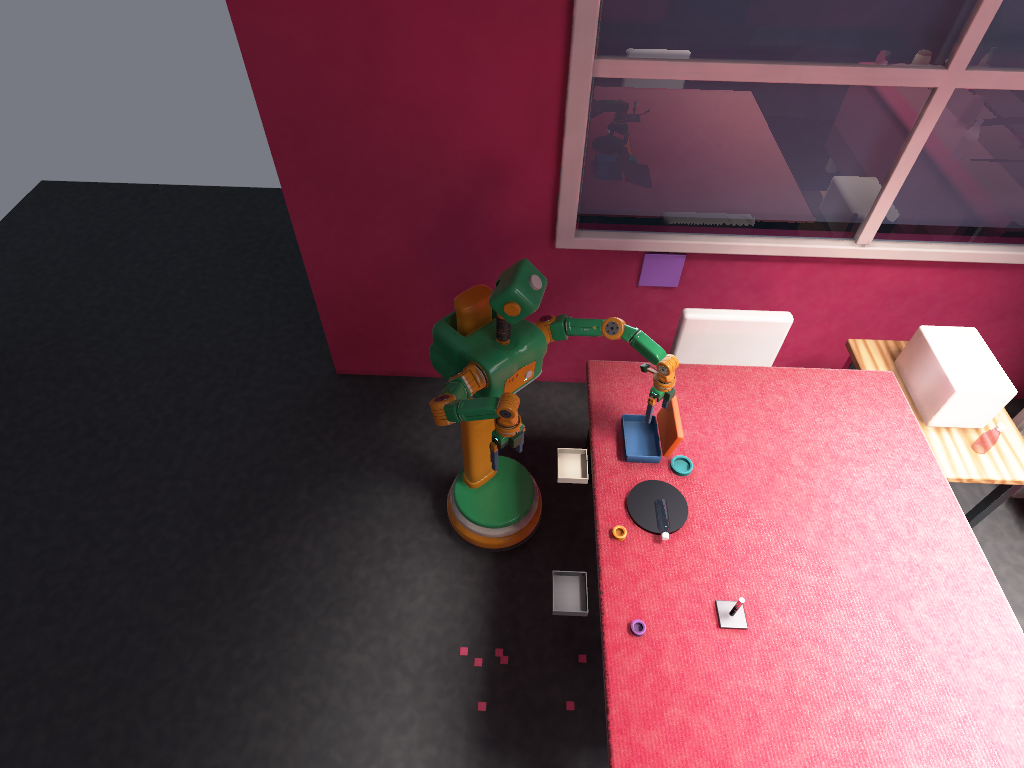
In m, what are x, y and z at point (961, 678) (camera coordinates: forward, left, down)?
(1.658, -1.209, 0.792)

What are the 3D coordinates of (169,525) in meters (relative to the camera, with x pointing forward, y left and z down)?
(2.733, 1.519, 0.627)

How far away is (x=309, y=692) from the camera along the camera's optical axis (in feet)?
7.52

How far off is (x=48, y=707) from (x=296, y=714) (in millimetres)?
906

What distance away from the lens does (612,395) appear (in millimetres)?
2296

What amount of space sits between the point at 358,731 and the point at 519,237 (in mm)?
2006

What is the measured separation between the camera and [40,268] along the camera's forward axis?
3.89 m

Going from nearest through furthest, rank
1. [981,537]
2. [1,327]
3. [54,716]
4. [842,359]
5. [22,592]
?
1. [54,716]
2. [22,592]
3. [981,537]
4. [842,359]
5. [1,327]

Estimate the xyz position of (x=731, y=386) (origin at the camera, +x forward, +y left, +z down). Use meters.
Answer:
(2.334, -0.831, 0.009)

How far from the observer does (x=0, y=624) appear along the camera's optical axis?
8.005ft

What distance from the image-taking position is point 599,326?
1.95 metres

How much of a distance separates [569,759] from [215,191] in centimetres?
429.1

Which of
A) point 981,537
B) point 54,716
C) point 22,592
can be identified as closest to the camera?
point 54,716

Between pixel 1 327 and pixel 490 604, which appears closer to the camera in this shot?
pixel 490 604

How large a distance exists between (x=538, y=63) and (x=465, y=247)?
2.694 ft

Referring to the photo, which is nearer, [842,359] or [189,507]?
[189,507]

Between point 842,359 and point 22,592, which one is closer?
point 22,592

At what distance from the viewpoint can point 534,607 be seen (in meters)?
2.52

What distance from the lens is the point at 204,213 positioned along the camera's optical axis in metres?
4.31

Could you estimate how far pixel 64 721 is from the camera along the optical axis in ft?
7.28

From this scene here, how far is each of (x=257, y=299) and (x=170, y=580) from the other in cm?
176.7

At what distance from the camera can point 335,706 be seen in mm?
2263

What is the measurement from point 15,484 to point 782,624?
3272mm
